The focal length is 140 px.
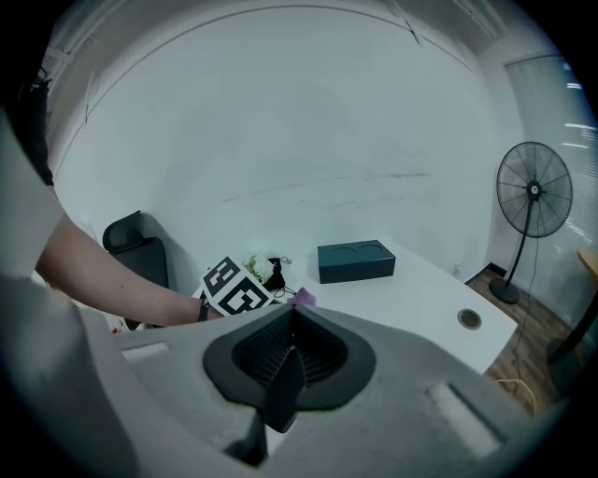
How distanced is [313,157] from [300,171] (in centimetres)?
7.4

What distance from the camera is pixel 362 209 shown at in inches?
22.06

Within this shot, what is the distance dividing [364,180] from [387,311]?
481mm

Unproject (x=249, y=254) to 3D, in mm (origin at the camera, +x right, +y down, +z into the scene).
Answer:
(-207, 73, 591)

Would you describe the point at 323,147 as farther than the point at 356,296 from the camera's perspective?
Yes

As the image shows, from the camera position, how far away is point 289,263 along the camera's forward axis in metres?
0.59

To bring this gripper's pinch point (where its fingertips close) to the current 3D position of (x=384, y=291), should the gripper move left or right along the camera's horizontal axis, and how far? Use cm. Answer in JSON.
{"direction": "right", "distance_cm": 25.0}

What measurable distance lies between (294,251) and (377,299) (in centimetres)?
36.8

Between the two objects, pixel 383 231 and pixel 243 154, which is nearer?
pixel 243 154

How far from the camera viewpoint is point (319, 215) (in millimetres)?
559

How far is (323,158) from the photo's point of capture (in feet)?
1.61

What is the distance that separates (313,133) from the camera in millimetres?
460

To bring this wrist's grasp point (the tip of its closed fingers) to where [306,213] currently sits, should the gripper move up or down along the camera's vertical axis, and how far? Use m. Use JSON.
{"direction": "up", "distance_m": 0.149}

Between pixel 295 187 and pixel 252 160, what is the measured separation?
19.4 centimetres

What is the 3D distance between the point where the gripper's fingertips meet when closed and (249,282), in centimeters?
8.8

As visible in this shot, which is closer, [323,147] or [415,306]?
[415,306]

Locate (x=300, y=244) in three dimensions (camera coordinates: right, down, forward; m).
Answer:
(0.011, 0.028, 0.592)

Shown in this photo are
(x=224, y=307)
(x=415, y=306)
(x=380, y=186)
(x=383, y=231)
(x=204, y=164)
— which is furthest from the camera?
(x=383, y=231)

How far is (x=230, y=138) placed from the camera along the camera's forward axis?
44.4 cm

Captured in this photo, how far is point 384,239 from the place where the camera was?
0.61 m

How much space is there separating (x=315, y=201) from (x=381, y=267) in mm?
336

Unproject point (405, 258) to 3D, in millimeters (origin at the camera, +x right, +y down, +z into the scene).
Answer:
(418, 80, 463)

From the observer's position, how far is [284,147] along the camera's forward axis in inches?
18.52

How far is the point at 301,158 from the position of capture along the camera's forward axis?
1.598 ft

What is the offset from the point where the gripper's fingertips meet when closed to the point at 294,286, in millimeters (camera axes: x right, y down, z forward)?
(-3, 107, 343)

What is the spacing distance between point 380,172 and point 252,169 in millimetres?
521

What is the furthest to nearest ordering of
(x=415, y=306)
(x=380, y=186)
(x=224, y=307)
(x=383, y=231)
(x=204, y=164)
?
(x=383, y=231)
(x=380, y=186)
(x=204, y=164)
(x=415, y=306)
(x=224, y=307)
